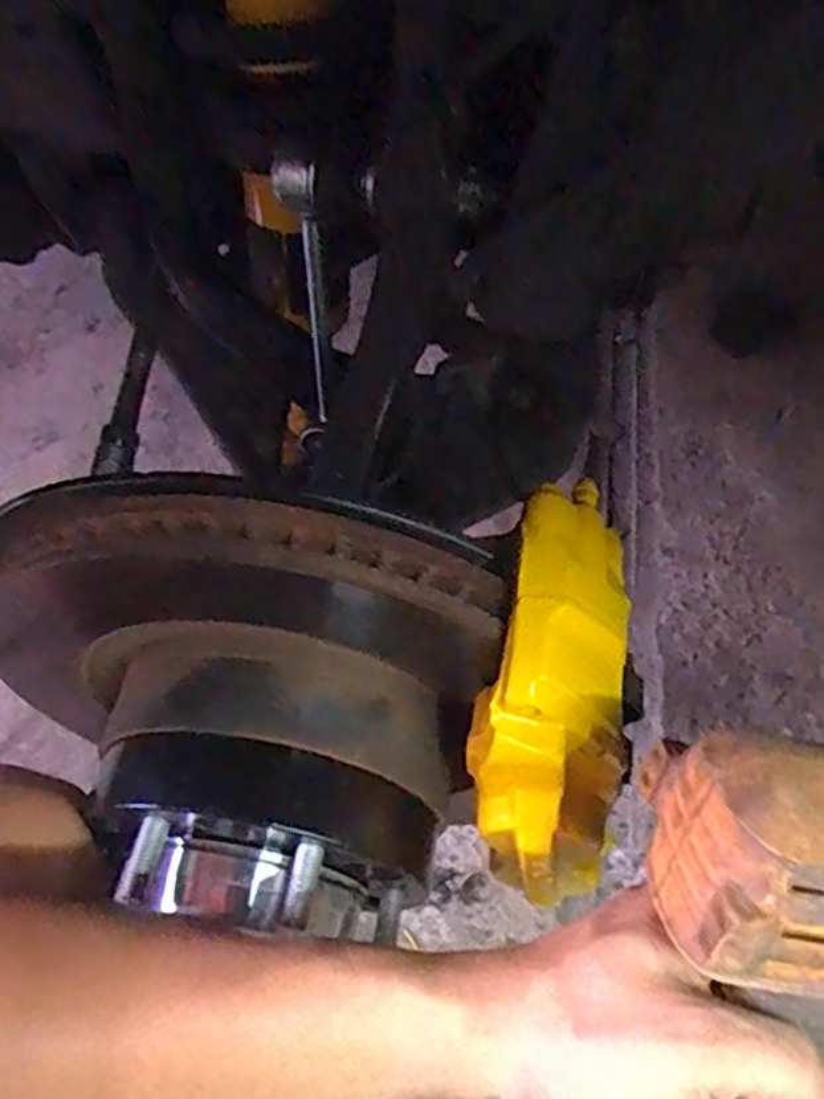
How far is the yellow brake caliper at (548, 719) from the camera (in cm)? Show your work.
Edge pixels: (554, 485), (540, 904)
Real size ~ 18.5 cm
Size in pixels = sqrt((554 - 540)**2 + (904 - 485)**2) = 419 px
Focal length ~ 800 px
Depth = focal length * real size / size in pixels = 800 * 18.5 / 419 = 35.3 cm
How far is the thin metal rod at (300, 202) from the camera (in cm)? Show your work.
Edge pixels: (291, 161), (315, 433)
Real size ~ 12.5 cm
Size in pixels = sqrt((315 - 291)**2 + (433 - 161)**2) = 273 px
Depth = focal length * real size / size in pixels = 800 * 12.5 / 273 = 36.6 cm
